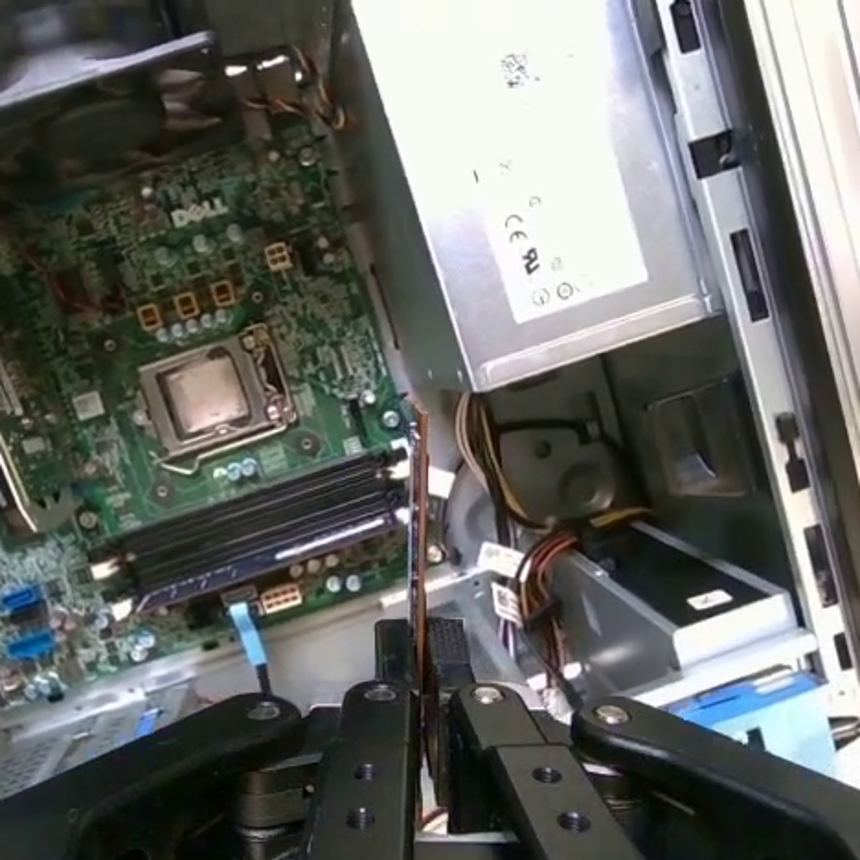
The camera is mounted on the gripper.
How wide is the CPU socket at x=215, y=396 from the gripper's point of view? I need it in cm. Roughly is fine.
7
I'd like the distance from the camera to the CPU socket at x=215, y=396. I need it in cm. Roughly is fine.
35
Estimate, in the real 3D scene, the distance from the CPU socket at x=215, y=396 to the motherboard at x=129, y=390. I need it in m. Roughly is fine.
0.04
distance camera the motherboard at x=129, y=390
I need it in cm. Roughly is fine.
35
